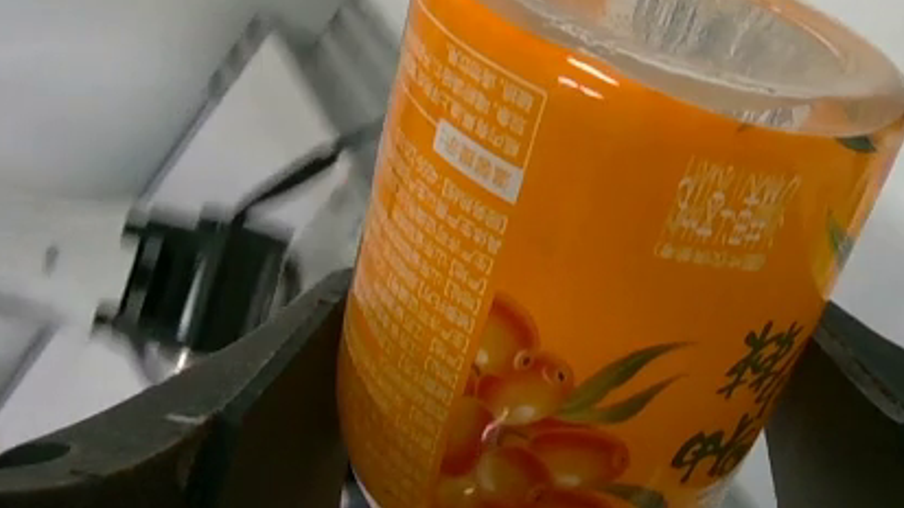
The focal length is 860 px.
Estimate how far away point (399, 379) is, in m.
0.10
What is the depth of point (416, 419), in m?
0.10
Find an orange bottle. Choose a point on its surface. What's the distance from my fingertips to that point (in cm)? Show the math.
Where the fingertips would meet: pixel (557, 290), depth ~ 14.9 cm
Orange bottle: pixel (605, 281), depth ~ 9.0 cm
Ahead = object depth - fingertip depth = 9.0 - 14.9 = -5.9 cm
Right of the fingertips ~ 0.6 cm
Down from the fingertips ~ -1.0 cm
Straight-line distance = sqrt(ahead**2 + right**2 + down**2) = sqrt((-5.9)**2 + 0.6**2 + (-1.0)**2) = 6.0 cm
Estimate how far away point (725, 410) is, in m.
0.10
